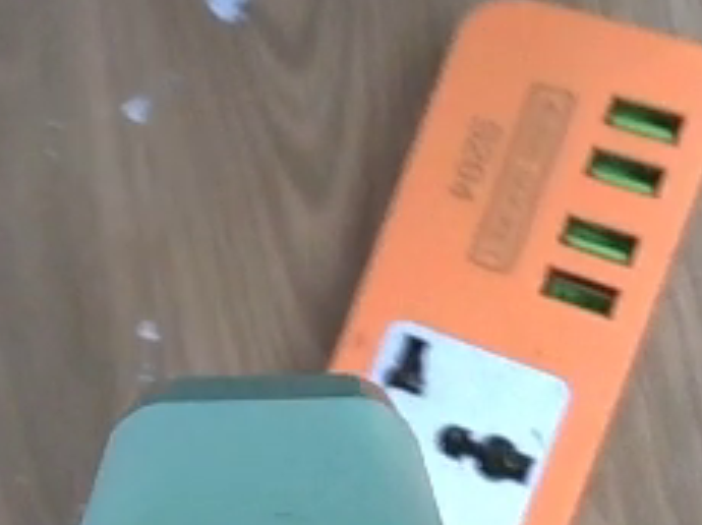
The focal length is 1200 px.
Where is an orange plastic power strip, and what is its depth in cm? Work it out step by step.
Position in the image: (572, 129)
Edge pixels: (361, 282), (624, 382)
Size in the image = sqrt((624 - 361)^2 + (382 - 282)^2) = 281 px
Actual size: about 4.9 cm
Distance from the camera = focal length * actual size / size in the image = 1200 * 4.9 / 281 = 20.9 cm
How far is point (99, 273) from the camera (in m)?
0.268
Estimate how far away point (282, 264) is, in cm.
25.5
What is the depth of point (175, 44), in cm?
26.7
